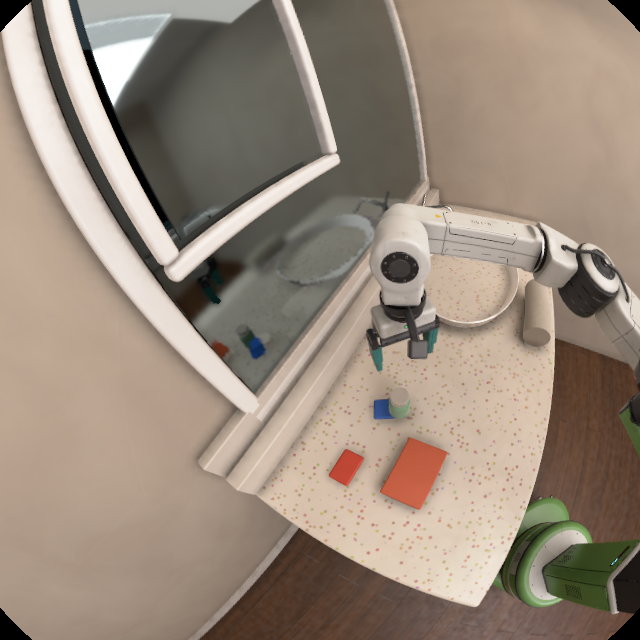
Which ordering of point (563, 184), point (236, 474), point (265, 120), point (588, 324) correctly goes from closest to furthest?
point (265, 120) < point (236, 474) < point (563, 184) < point (588, 324)

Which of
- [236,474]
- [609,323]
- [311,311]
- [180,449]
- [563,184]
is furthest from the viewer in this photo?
[563,184]

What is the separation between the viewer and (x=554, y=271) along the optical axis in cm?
26.2

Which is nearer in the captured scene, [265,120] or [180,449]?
[265,120]

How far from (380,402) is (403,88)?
53.37 inches

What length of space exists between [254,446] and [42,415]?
1.634 ft

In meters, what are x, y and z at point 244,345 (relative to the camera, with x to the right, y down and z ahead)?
(-0.165, 0.056, 0.548)

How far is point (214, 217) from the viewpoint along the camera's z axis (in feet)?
1.324

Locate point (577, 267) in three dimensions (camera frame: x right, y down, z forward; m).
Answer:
(0.373, -0.076, 0.237)

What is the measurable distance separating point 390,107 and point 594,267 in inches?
38.79

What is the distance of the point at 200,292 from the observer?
42.5cm

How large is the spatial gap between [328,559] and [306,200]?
1667 mm

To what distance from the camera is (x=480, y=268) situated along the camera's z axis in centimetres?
94.9

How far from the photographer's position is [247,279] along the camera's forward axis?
0.508 meters

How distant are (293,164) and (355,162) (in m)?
0.357

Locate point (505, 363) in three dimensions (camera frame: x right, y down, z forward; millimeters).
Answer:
(575, 135, 654)

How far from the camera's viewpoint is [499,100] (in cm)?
73.1

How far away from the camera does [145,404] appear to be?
393 mm

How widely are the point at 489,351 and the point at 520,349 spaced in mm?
118

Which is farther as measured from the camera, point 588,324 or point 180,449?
point 588,324

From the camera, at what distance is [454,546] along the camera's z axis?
0.380 metres

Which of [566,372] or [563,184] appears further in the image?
[566,372]

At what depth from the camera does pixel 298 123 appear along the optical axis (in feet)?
1.352
